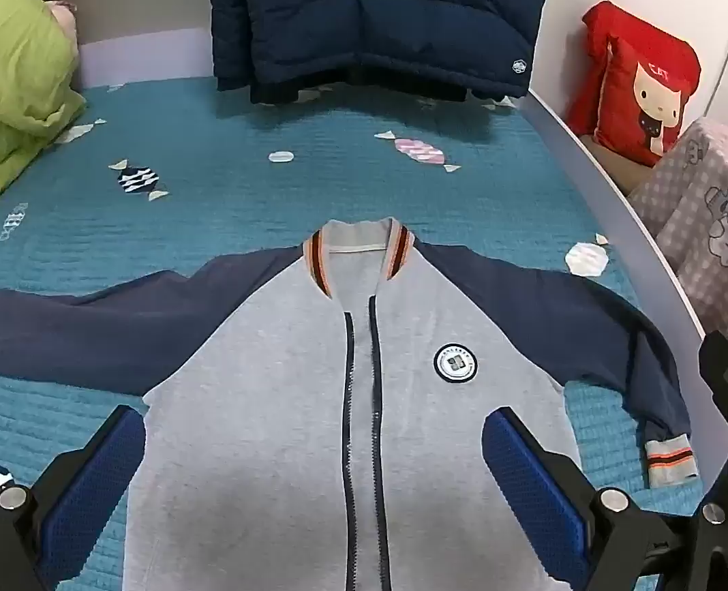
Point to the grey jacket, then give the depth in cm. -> (307, 452), 37.9 cm
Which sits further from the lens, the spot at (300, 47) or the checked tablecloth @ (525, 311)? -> I don't see any checked tablecloth in this image.
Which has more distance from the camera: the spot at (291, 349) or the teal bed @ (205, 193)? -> The teal bed @ (205, 193)
